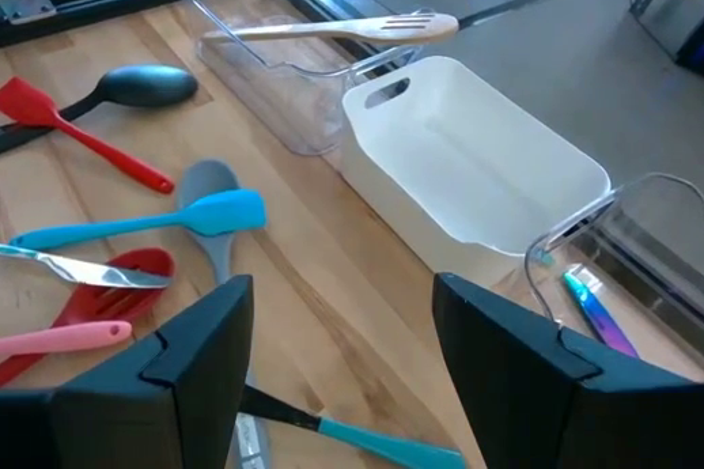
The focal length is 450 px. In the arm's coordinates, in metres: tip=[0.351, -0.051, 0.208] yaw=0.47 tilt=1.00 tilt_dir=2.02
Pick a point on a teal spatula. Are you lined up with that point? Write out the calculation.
Teal spatula: at (229, 211)
Spot straight below the gripper: (319, 454)
Error right in the image ≈ -0.071 m
Error up in the image ≈ 0.169 m
Image right, in the arm's axes = (cos(yaw), sin(yaw)) = (cos(0.47), sin(0.47)) = (0.892, 0.453)
Image up, in the arm's axes = (-sin(yaw), cos(yaw)) = (-0.453, 0.892)
Move = error right * image right + error up * image up = -0.071 * (0.892, 0.453) + 0.169 * (-0.453, 0.892) = (-0.140, 0.119) m
New position = tip + move = (0.351, -0.051) + (-0.140, 0.119) = (0.211, 0.068) m
Length of the move = sqrt((-0.140)^2 + 0.119^2) = 0.184 m
Lined up (within 0.02 m)? 0.184 >= 0.02, so no
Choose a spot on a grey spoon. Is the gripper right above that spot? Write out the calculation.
Grey spoon: at (208, 177)
Spot straight below the gripper: (319, 454)
Error right in the image ≈ -0.095 m
Error up in the image ≈ 0.211 m
Image right, in the arm's axes = (cos(yaw), sin(yaw)) = (cos(0.47), sin(0.47)) = (0.892, 0.453)
Image up, in the arm's axes = (-sin(yaw), cos(yaw)) = (-0.453, 0.892)
Move = error right * image right + error up * image up = -0.095 * (0.892, 0.453) + 0.211 * (-0.453, 0.892) = (-0.180, 0.145) m
New position = tip + move = (0.351, -0.051) + (-0.180, 0.145) = (0.171, 0.094) m
Length of the move = sqrt((-0.180)^2 + 0.145^2) = 0.231 m
Lined up (within 0.02 m)? 0.231 >= 0.02, so no
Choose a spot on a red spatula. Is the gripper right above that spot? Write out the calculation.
Red spatula: at (21, 101)
Spot straight below the gripper: (319, 454)
Error right in the image ≈ -0.282 m
Error up in the image ≈ 0.291 m
Image right, in the arm's axes = (cos(yaw), sin(yaw)) = (cos(0.47), sin(0.47)) = (0.892, 0.453)
Image up, in the arm's axes = (-sin(yaw), cos(yaw)) = (-0.453, 0.892)
Move = error right * image right + error up * image up = -0.282 * (0.892, 0.453) + 0.291 * (-0.453, 0.892) = (-0.383, 0.132) m
New position = tip + move = (0.351, -0.051) + (-0.383, 0.132) = (-0.032, 0.081) m
Length of the move = sqrt((-0.383)^2 + 0.132^2) = 0.405 m
Lined up (within 0.02 m)? 0.405 >= 0.02, so no
